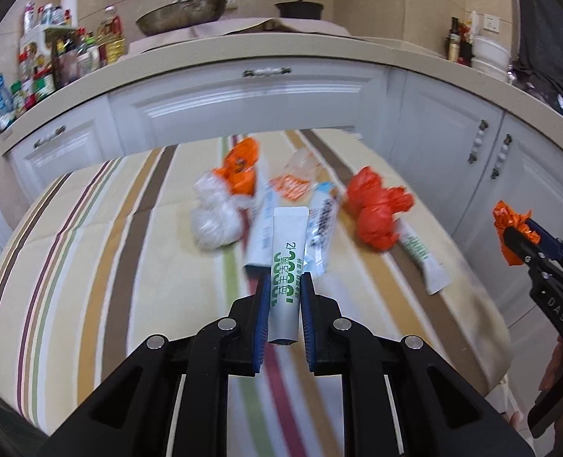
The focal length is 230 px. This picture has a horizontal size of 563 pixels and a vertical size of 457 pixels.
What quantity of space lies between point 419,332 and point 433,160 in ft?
1.949

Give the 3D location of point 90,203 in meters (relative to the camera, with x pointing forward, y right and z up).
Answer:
(0.299, -0.328, 0.040)

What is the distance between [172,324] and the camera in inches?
6.68

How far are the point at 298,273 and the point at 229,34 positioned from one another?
572 mm

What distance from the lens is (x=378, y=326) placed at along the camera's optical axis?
16.6 centimetres

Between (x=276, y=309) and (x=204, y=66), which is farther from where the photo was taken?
(x=204, y=66)

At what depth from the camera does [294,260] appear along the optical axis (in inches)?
4.98

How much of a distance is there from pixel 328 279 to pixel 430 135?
601 mm

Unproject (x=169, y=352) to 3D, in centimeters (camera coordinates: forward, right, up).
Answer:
(6.7, -3.9, -4.4)

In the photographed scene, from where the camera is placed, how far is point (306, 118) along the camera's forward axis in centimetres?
61.1

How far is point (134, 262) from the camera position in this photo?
0.707 feet

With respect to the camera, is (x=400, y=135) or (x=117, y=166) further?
(x=400, y=135)

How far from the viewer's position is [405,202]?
213 mm

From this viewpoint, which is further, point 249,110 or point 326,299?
point 249,110

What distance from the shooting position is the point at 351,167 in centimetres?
34.3

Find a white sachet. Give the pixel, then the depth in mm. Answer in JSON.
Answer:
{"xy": [287, 265], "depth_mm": 125}

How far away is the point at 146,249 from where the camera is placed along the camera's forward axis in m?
0.229

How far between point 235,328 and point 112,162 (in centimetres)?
52.0
